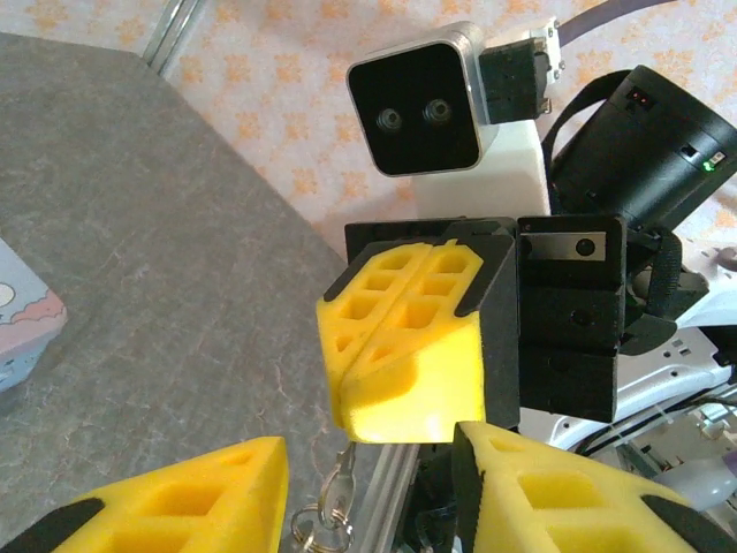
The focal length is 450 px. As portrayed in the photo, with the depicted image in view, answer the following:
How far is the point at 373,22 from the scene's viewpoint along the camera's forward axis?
69.0 cm

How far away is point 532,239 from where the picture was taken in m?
0.155

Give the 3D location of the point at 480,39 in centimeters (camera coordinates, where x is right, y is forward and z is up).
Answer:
(3.7, 14.0, 7.4)

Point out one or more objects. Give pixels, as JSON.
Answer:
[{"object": "key", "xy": [342, 475]}, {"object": "small wire ring", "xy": [309, 529]}]

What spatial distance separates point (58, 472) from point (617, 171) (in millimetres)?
380

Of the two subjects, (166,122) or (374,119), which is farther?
(166,122)

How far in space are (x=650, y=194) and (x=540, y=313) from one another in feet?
0.289

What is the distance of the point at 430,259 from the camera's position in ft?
0.450

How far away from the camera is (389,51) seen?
0.139 metres

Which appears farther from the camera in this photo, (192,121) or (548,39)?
(192,121)

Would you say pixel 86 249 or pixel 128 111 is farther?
pixel 128 111

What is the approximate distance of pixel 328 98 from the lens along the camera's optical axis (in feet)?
2.461

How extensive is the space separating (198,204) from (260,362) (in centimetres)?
24.6

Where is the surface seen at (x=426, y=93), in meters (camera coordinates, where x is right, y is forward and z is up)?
(0.020, 0.142, 0.058)

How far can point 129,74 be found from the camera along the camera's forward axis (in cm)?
70.9

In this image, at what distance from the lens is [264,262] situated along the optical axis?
62.4cm

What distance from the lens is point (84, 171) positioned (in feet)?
1.655
